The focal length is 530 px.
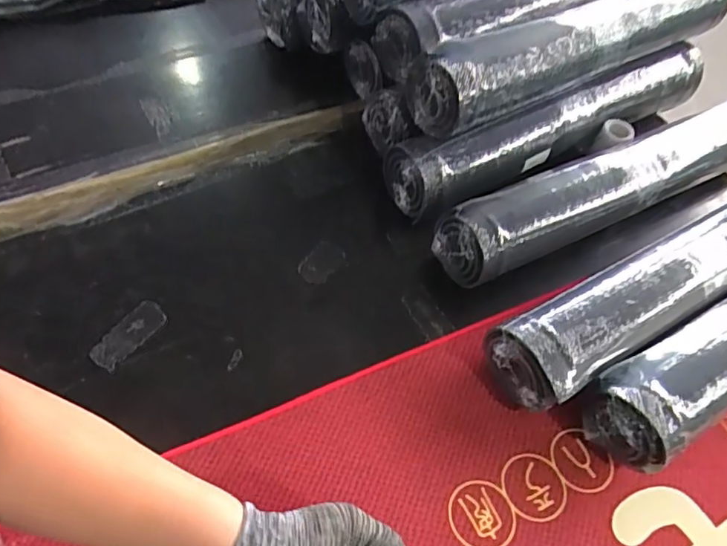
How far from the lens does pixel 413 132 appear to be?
0.740 metres

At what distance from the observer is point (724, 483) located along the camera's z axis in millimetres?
576

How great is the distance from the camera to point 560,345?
0.552 m

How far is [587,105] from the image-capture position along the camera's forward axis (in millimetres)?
790

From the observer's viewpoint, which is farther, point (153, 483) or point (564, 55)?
point (564, 55)

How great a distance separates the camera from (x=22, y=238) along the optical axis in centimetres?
65.1

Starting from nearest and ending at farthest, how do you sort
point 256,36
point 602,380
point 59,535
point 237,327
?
point 59,535 → point 602,380 → point 237,327 → point 256,36

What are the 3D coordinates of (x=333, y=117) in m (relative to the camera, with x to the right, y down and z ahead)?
(-0.045, -0.229, 0.816)

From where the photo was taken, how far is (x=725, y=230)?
0.666 meters

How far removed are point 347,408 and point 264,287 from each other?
0.190 meters

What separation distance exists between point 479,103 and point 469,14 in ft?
0.415

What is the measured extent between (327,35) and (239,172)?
238mm

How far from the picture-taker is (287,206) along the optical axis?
764 mm

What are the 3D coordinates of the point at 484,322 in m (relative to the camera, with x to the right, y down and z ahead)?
(0.151, 0.064, 0.671)

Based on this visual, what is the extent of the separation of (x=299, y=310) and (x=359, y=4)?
1.369ft

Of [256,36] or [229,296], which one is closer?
[229,296]

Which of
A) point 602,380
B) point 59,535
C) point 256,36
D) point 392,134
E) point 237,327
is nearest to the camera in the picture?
point 59,535

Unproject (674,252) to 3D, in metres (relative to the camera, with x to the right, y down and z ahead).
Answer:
(0.372, -0.022, 0.656)

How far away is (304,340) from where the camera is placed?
63.6cm

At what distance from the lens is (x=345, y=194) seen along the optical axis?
2.561 ft

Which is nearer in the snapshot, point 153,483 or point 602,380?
point 153,483

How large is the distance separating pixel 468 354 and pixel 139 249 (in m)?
0.430

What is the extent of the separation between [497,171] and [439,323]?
23.8 centimetres
